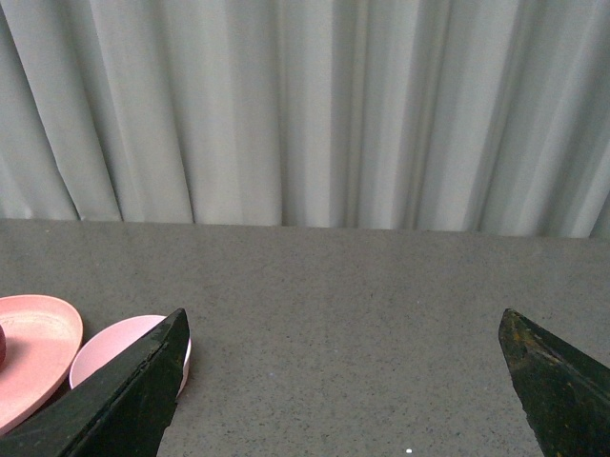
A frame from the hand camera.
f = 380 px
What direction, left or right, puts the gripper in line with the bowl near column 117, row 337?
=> Looks like left.
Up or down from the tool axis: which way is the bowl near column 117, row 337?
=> Move the gripper down.
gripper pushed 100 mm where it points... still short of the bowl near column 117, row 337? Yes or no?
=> yes
